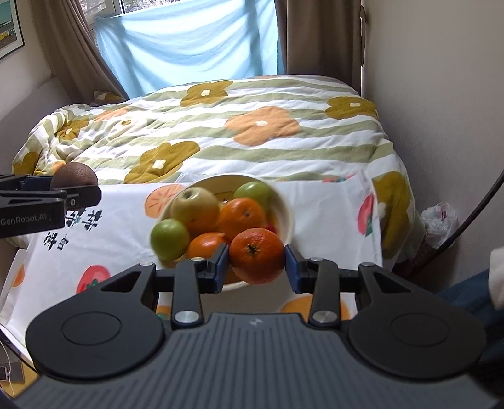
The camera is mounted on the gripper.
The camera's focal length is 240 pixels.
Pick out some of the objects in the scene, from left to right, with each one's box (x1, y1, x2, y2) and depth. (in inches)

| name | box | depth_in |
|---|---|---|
| floral striped bedspread | [13, 75, 419, 259] | 33.3 |
| light blue cloth | [94, 0, 283, 98] | 51.3 |
| green apple | [150, 219, 190, 261] | 10.6 |
| fruit bowl | [158, 173, 293, 291] | 15.3 |
| green apple | [171, 187, 220, 236] | 12.1 |
| green apple | [234, 181, 271, 211] | 12.9 |
| brown curtain | [275, 0, 365, 92] | 44.1 |
| white plastic bag | [421, 202, 458, 249] | 23.0 |

